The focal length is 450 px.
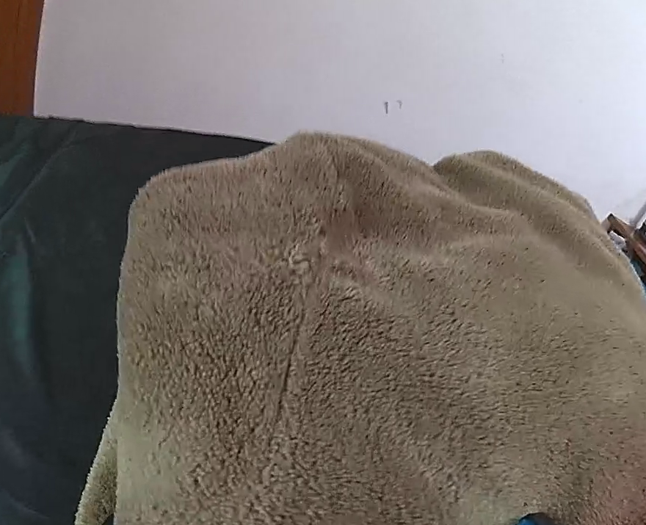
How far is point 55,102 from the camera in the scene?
1497 mm

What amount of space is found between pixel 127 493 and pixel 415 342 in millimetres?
70

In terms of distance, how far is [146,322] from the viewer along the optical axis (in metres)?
0.097

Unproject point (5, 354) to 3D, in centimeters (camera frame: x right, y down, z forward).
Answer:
(-14.0, 3.0, 16.0)

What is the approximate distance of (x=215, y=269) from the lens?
107 millimetres

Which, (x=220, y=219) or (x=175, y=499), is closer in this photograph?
(x=175, y=499)

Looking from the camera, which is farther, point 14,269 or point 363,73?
point 363,73

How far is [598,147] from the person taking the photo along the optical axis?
142.2 cm

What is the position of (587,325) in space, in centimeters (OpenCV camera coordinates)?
(7.9, 1.5, 11.8)

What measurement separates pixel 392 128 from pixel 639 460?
5.021 feet

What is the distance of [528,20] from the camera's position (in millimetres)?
1236

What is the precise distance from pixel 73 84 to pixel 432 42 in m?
1.280

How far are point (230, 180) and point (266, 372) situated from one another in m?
0.071

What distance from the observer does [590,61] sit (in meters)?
1.262

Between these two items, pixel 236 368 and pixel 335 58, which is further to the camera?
pixel 335 58

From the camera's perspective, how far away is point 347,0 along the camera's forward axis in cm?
129.6

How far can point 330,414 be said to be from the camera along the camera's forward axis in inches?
3.24

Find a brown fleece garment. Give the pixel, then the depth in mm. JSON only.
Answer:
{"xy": [379, 429], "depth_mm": 83}
